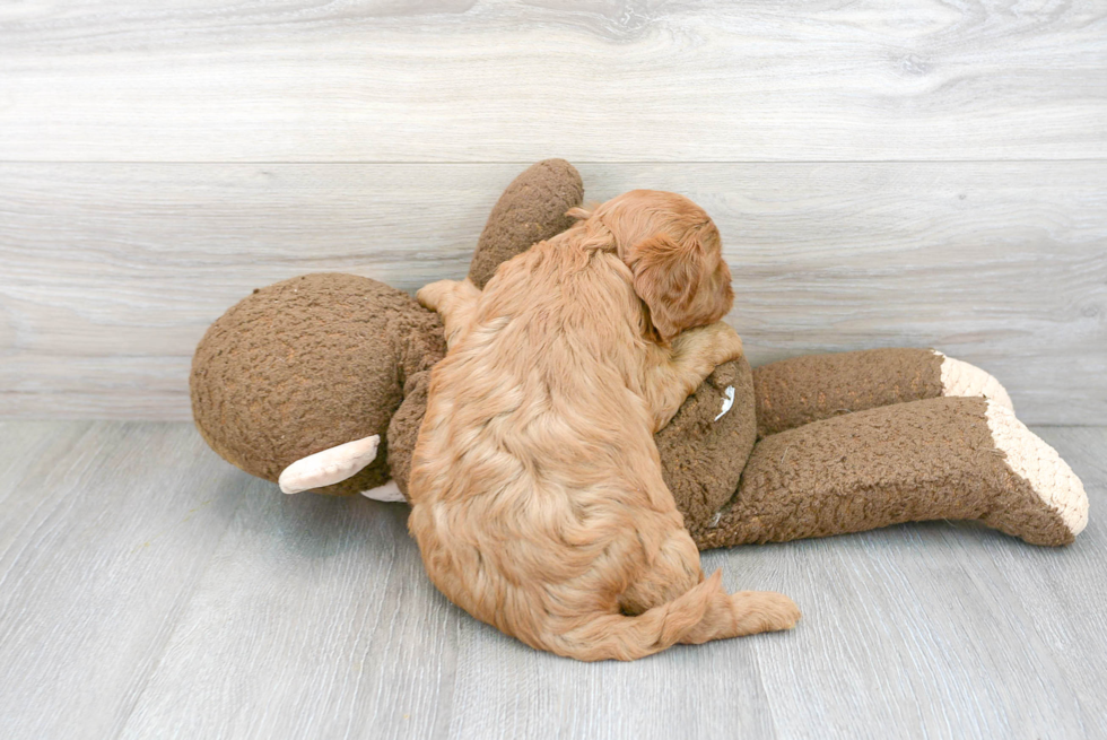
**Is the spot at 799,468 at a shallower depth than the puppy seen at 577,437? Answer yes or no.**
No

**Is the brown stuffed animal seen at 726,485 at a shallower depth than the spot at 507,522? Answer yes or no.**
No

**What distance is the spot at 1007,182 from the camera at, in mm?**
It's about 866 mm away.

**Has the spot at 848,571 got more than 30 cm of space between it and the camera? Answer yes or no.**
Yes

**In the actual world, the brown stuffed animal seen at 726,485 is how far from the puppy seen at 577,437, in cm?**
I'd say 14.3 cm.

